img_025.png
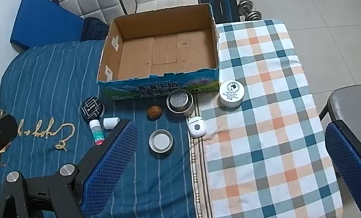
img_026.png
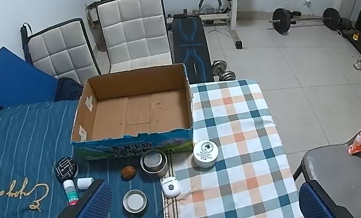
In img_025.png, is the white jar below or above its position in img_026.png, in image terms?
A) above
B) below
A
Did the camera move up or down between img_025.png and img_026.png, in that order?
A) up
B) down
A
